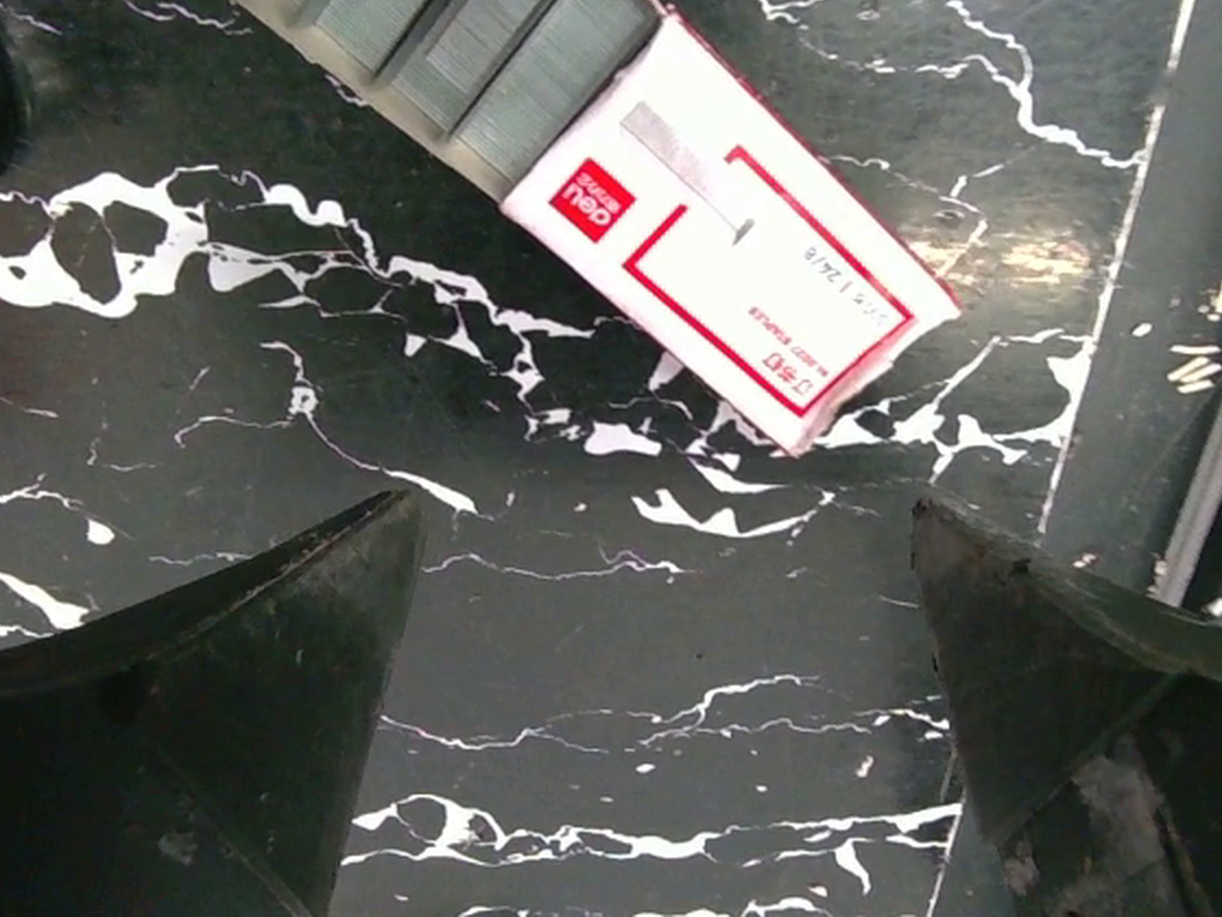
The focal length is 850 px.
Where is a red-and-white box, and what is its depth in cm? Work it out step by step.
Location: (677, 195)
Endpoints: (587, 110), (861, 385)
Size in the image = √((861 - 587)² + (385 - 110)²) = 388 px
Actual size ≈ 6.4 cm
Depth = focal length · actual size / size in the image = 850 · 6.4 / 388 = 14.0 cm
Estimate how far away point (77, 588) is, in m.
0.18
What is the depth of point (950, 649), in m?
0.13
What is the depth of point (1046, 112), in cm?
13.8
